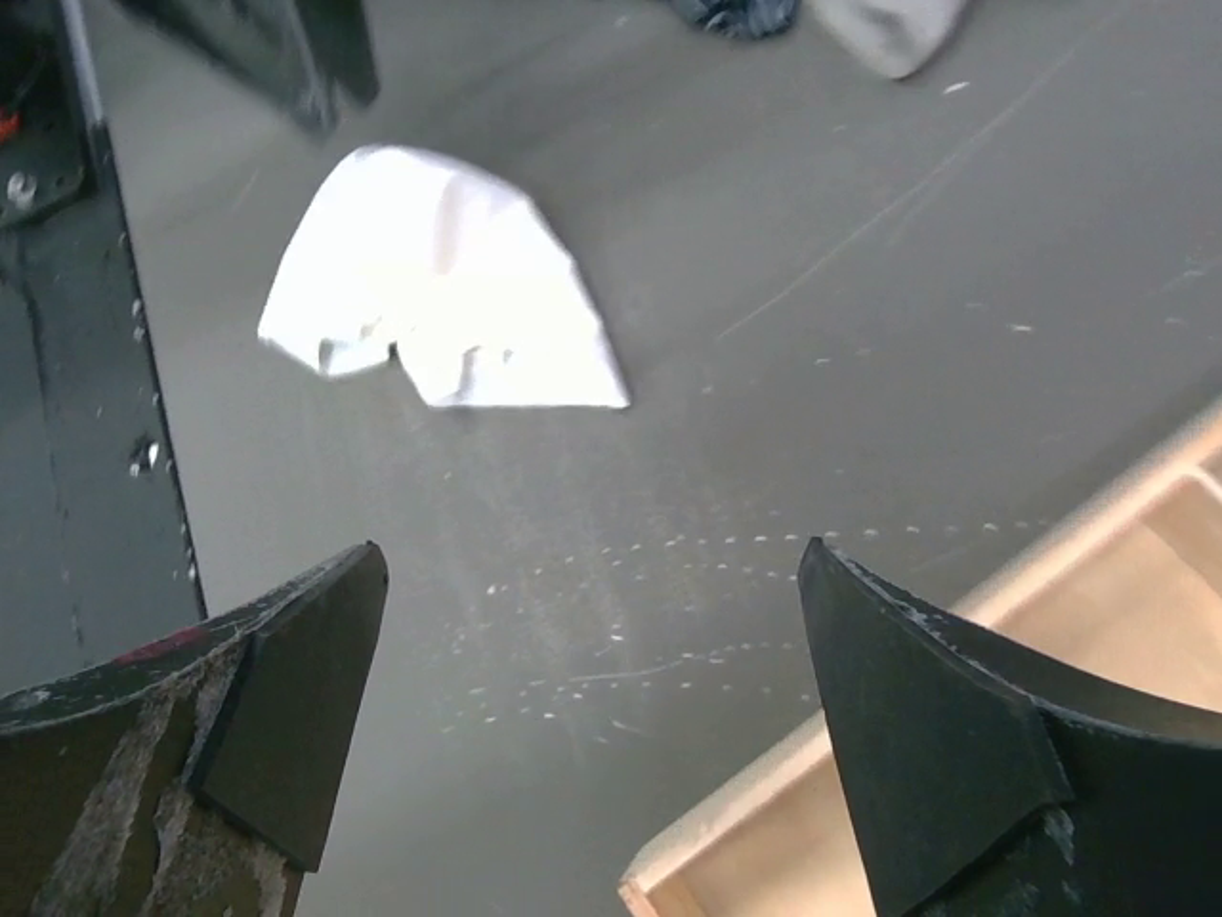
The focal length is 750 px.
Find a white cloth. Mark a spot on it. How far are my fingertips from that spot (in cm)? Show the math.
Where the fingertips would meet: at (592, 566), depth ≈ 14.9 cm
White cloth: at (422, 258), depth ≈ 33.1 cm
Forward = object depth - fingertip depth = 33.1 - 14.9 = 18.2 cm
Right of the fingertips ≈ -8.0 cm
Down from the fingertips ≈ -11.1 cm
Distance = √(forward² + right² + down²) = √(18.2² + (-8.0)² + (-11.1)²) = 22.8 cm
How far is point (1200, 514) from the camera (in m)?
0.236
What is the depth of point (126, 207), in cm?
40.7
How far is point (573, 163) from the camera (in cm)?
35.3
